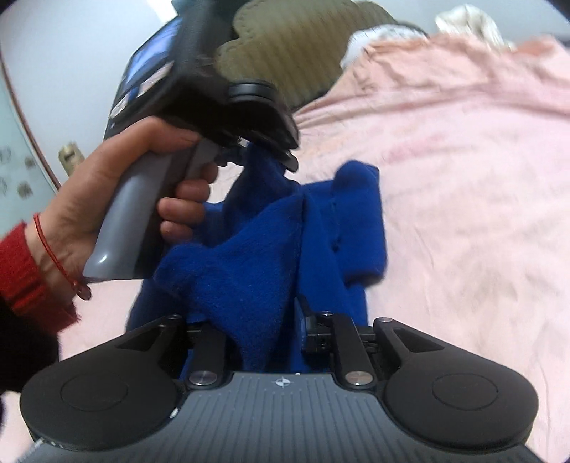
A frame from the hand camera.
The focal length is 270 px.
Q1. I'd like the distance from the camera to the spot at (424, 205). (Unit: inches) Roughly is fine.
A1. Roughly 7 inches.

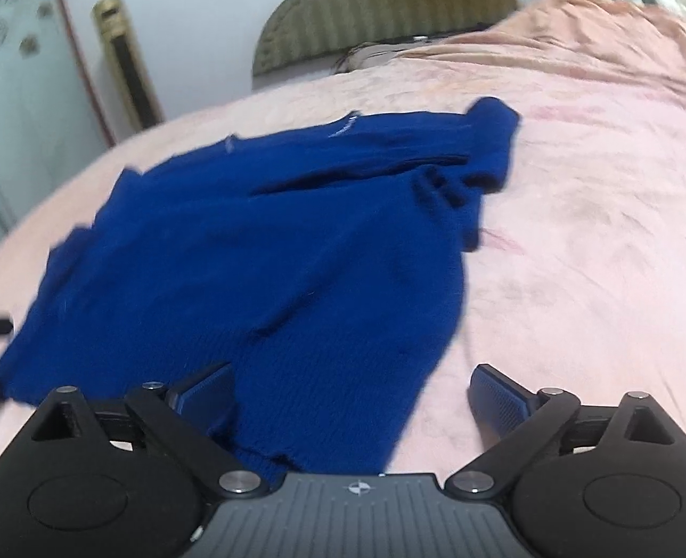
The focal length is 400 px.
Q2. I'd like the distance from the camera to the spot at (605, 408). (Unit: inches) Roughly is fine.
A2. Roughly 3 inches.

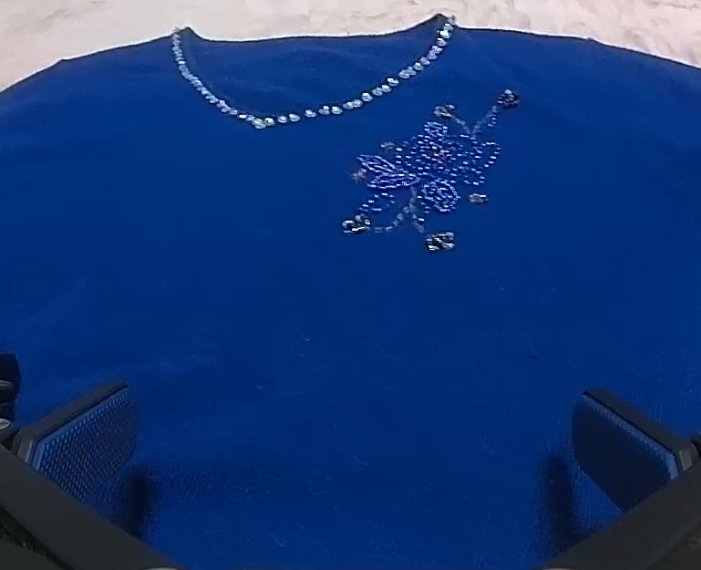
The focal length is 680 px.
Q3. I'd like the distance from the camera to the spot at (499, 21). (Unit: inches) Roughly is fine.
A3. Roughly 16 inches.

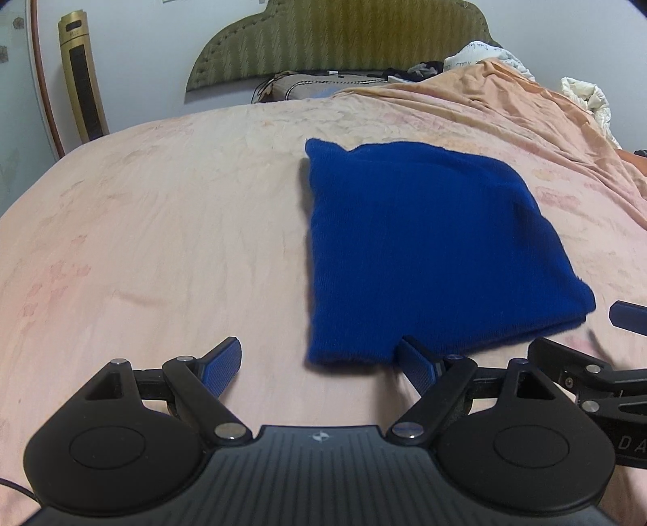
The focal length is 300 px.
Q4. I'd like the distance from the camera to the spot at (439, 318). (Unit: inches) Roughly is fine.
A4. Roughly 6 inches.

